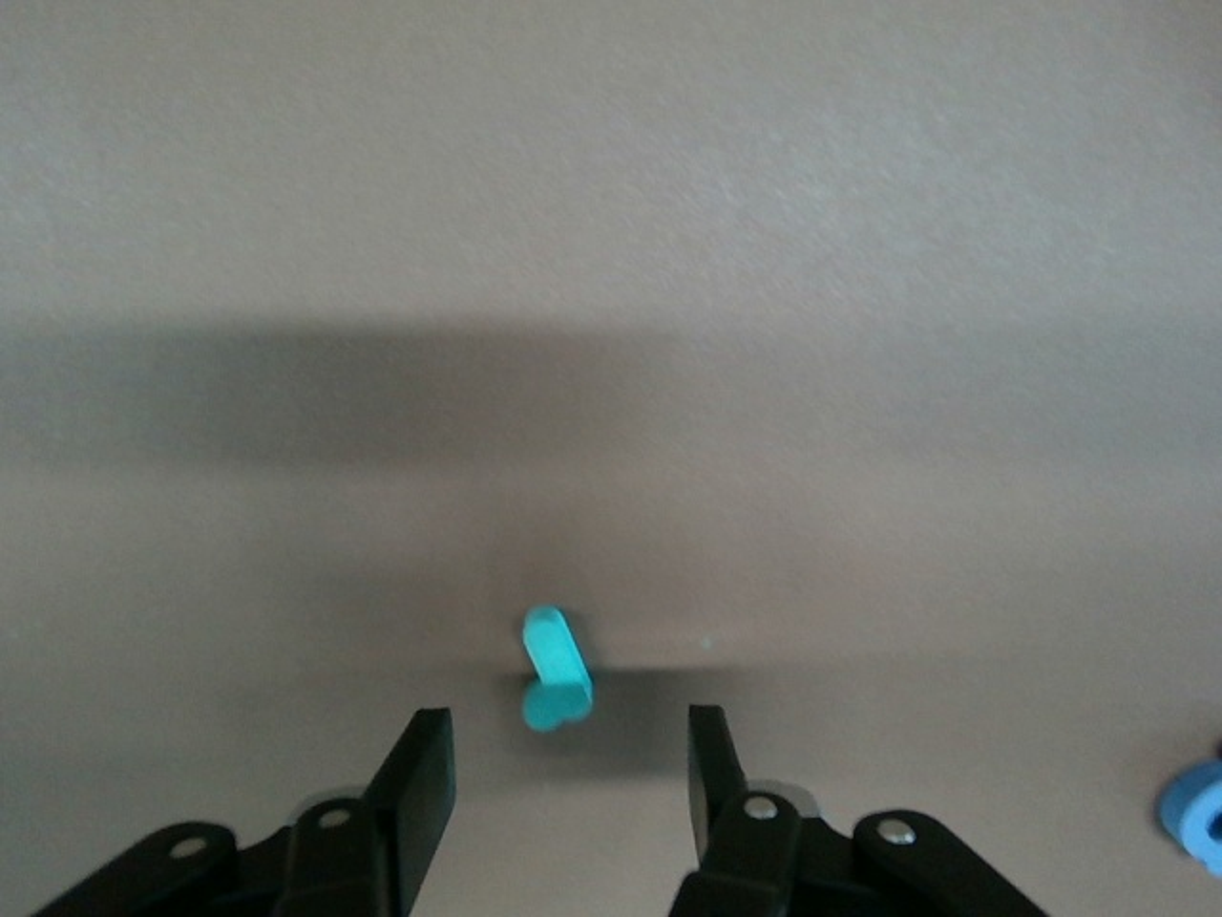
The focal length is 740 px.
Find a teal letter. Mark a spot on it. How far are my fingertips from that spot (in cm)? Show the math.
Where the fingertips would meet: at (570, 746), depth ~ 16.4 cm
Teal letter: at (554, 669), depth ~ 16.5 cm
Ahead = object depth - fingertip depth = 16.5 - 16.4 = 0.1 cm
Right of the fingertips ~ -0.4 cm
Down from the fingertips ~ -1.7 cm
Total distance = sqrt(ahead**2 + right**2 + down**2) = sqrt(0.1**2 + (-0.4)**2 + (-1.7)**2) = 1.7 cm
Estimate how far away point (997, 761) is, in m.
0.181
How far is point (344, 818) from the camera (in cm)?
11.3
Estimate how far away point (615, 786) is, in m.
0.179
